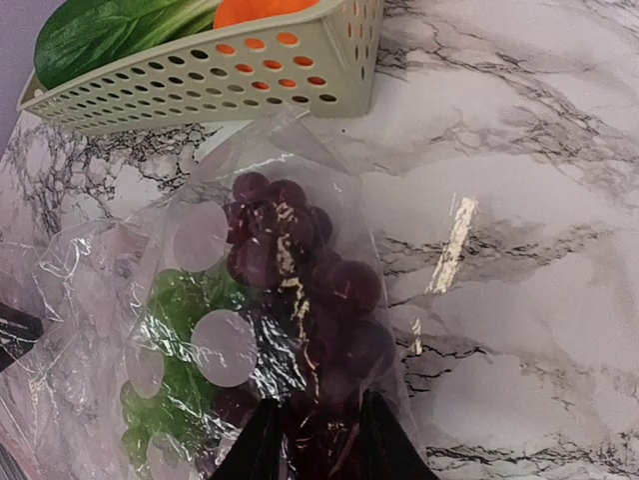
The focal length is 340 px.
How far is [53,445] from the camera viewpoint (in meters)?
0.221

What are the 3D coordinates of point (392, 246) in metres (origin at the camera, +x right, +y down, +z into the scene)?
(0.037, 0.004, 0.156)

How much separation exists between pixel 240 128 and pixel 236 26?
0.317ft

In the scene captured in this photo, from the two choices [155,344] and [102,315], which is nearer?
[155,344]

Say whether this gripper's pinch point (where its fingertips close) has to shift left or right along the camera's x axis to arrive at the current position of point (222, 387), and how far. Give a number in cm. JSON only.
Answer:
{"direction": "left", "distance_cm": 3.0}

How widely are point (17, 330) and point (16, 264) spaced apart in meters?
0.160

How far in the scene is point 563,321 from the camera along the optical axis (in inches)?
4.71

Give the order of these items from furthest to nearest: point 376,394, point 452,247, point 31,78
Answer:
point 31,78 → point 452,247 → point 376,394

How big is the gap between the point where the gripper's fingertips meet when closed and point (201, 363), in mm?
40

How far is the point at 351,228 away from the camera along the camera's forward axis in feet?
0.532

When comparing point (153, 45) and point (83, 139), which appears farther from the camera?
point (83, 139)

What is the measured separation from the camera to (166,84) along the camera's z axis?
163mm

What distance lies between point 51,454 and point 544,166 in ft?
1.467

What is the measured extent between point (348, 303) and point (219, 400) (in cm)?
5.2

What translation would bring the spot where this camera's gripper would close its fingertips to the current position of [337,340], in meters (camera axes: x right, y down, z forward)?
(0.005, -0.021, 0.003)

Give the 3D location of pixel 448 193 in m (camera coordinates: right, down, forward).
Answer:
(0.064, -0.020, 0.151)

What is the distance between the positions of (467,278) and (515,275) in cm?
2.2

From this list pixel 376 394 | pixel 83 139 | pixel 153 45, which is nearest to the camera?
pixel 376 394

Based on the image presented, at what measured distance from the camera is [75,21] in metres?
0.153

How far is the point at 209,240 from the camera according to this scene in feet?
0.376

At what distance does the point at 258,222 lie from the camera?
0.112 metres

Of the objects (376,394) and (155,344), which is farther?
(155,344)

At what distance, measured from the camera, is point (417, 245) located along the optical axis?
152mm

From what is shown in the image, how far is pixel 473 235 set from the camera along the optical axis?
143 millimetres

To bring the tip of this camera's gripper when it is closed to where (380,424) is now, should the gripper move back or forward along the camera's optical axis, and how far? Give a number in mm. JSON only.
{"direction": "back", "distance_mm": 20}

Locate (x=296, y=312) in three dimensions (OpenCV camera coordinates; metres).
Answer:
(-0.005, 0.022, 0.100)

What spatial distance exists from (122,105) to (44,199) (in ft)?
0.659
